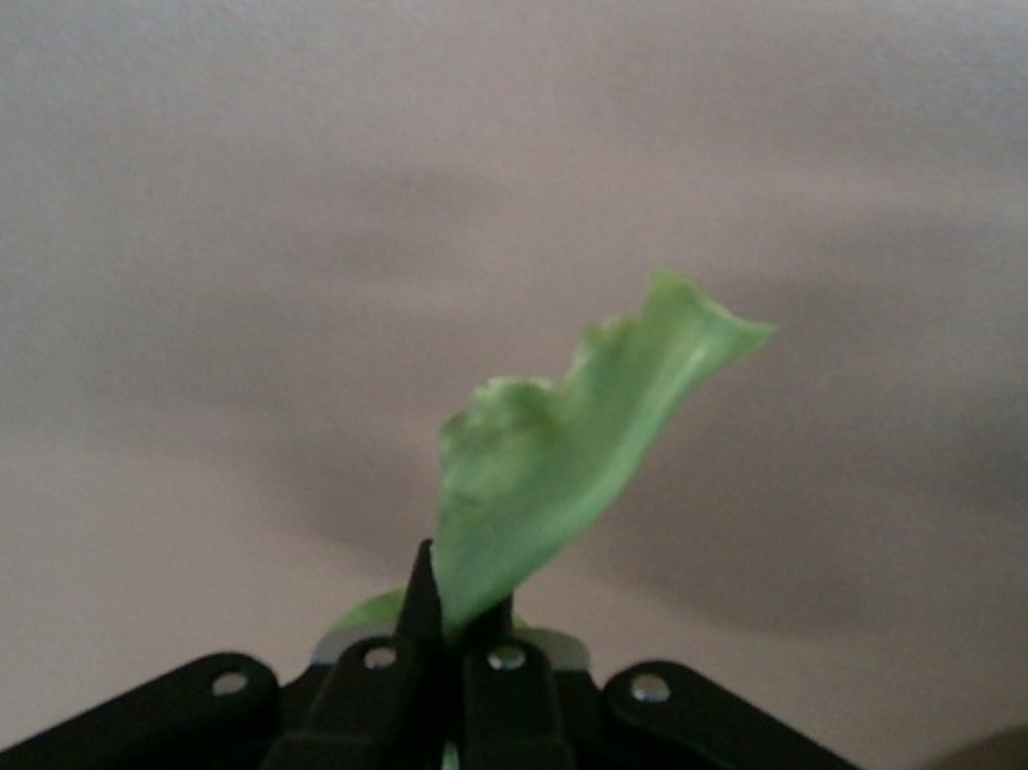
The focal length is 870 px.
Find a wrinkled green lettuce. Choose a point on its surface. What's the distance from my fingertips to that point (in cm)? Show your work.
Where the fingertips would meet: pixel (464, 618), depth: about 16.4 cm
Wrinkled green lettuce: pixel (568, 439), depth: about 12.9 cm
Ahead = object depth - fingertip depth = 12.9 - 16.4 = -3.5 cm
Right of the fingertips: about 1.8 cm
Down from the fingertips: about -4.0 cm
Straight-line distance = sqrt(ahead^2 + right^2 + down^2) = sqrt((-3.5)^2 + 1.8^2 + (-4.0)^2) = 5.6 cm
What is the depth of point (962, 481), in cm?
24.7
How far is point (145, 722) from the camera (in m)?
0.103
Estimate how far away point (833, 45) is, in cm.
21.5
